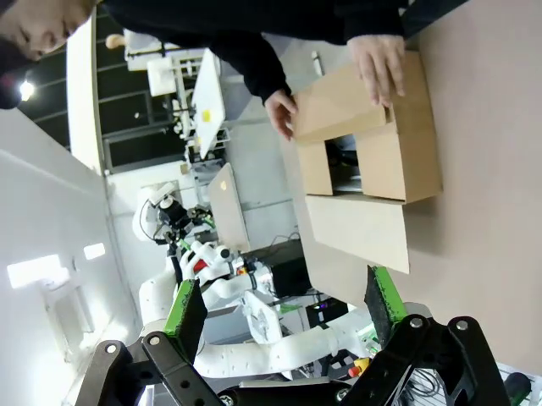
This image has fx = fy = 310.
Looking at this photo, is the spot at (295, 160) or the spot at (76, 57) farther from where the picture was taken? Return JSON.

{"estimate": "spot at (76, 57)"}

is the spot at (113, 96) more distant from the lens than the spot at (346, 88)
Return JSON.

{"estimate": true}

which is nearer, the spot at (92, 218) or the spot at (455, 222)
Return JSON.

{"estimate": "spot at (455, 222)"}

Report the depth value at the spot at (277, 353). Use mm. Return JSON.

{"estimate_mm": 901}

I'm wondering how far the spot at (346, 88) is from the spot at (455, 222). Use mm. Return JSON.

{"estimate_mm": 306}

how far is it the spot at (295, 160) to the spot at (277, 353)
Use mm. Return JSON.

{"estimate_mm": 635}

